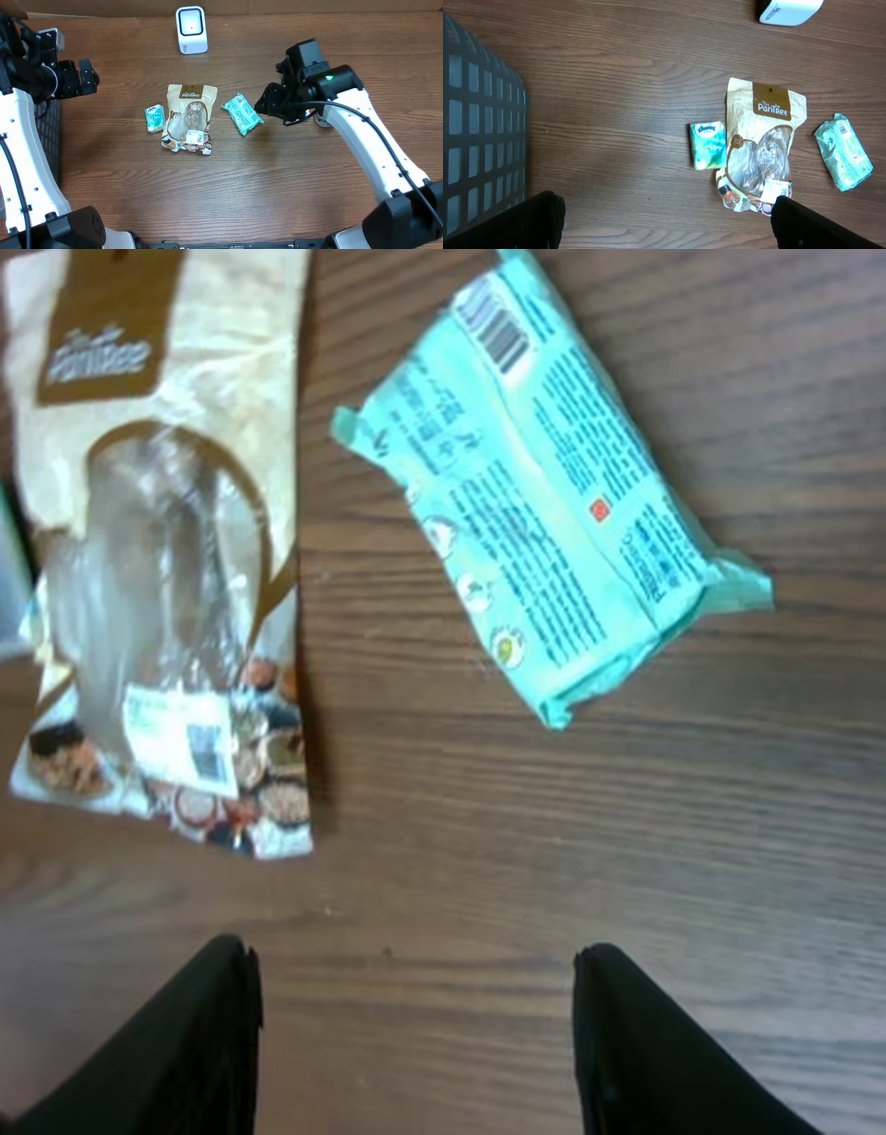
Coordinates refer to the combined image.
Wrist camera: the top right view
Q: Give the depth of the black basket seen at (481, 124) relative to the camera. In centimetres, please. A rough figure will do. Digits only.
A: 21
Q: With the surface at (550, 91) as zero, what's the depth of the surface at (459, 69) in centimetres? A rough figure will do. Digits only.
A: -18
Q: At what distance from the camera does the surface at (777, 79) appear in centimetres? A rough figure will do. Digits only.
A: 42
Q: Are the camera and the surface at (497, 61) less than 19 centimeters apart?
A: No
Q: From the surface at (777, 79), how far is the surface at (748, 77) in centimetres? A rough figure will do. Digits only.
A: 6
